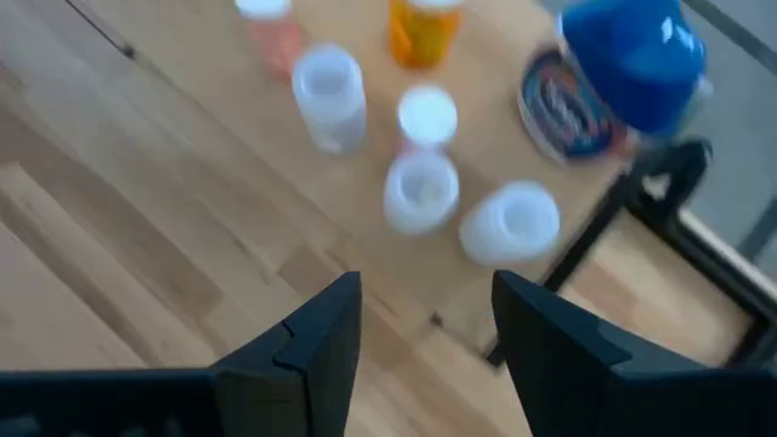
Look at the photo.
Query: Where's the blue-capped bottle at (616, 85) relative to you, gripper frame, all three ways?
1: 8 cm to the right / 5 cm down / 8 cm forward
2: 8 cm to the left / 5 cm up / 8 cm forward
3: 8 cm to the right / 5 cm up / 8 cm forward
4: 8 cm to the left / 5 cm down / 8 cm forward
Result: 3
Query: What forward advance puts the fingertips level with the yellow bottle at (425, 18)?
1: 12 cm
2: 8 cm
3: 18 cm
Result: 1
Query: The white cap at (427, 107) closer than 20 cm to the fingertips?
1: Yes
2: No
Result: 1
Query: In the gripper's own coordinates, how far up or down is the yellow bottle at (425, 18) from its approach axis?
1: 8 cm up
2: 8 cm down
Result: 1
